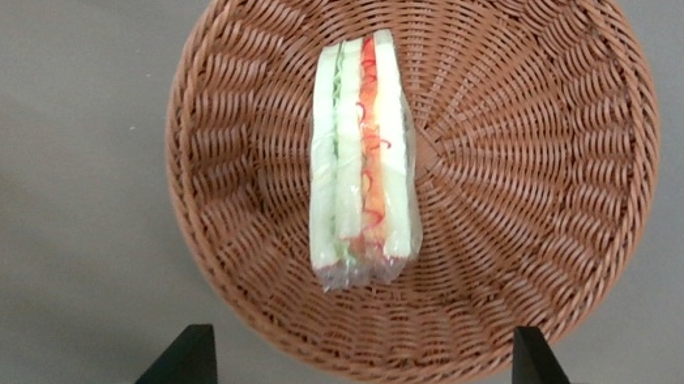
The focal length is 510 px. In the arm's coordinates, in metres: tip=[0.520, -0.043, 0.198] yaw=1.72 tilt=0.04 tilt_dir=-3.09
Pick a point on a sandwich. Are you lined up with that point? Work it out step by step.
Sandwich: at (359, 158)
Spot straight below the gripper: (378, 263)
Gap right in the image ≈ -0.010 m
Gap up in the image ≈ 0.047 m
Image right, in the arm's axes = (cos(yaw), sin(yaw)) = (cos(1.72), sin(1.72)) = (-0.149, 0.989)
Image up, in the arm's axes = (-sin(yaw), cos(yaw)) = (-0.989, -0.149)
Move = gap right × image right + gap up × image up = -0.010 × (-0.149, 0.989) + 0.047 × (-0.989, -0.149) = (-0.045, -0.017) m
New position = tip + move = (0.520, -0.043) + (-0.045, -0.017) = (0.475, -0.060) m
Distance to move = √((-0.045)² + (-0.017)²) = 0.048 m
Lined up (within 0.02 m)? 0.048 ≥ 0.02, so no
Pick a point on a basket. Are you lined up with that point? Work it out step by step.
Basket: at (533, 125)
Spot straight below the gripper: (378, 263)
Gap right in the image ≈ 0.099 m
Gap up in the image ≈ 0.060 m
Image right, in the arm's axes = (cos(yaw), sin(yaw)) = (cos(1.72), sin(1.72)) = (-0.149, 0.989)
Image up, in the arm's axes = (-sin(yaw), cos(yaw)) = (-0.989, -0.149)
Move = gap right × image right + gap up × image up = 0.099 × (-0.149, 0.989) + 0.060 × (-0.989, -0.149) = (-0.074, 0.089) m
New position = tip + move = (0.520, -0.043) + (-0.074, 0.089) = (0.446, 0.046) m
Distance to move = √((-0.074)² + 0.089²) = 0.116 m
Lined up (within 0.02 m)? 0.116 ≥ 0.02, so no
